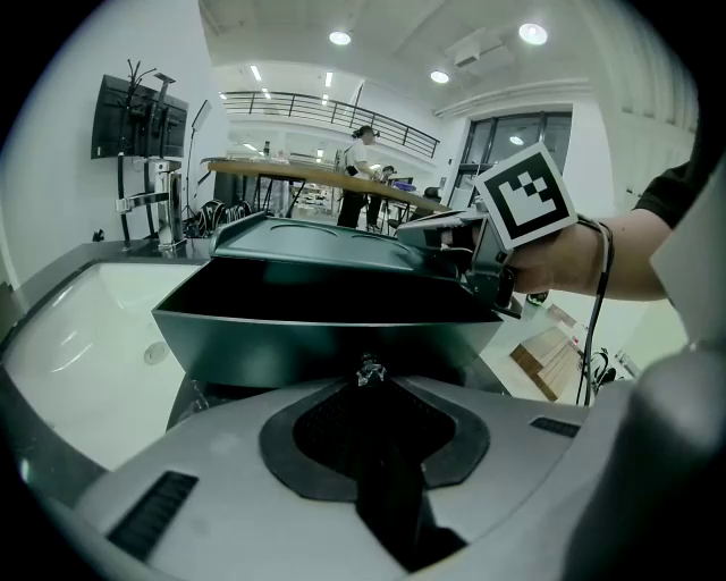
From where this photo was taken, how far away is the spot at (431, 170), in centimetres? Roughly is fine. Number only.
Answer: 524
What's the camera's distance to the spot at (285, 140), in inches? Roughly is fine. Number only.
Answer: 154
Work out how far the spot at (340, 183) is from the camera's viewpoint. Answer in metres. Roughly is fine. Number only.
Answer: 0.59
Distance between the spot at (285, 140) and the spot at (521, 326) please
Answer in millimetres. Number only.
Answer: 7056
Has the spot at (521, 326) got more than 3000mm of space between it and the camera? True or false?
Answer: False
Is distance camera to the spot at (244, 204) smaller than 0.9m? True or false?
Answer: False
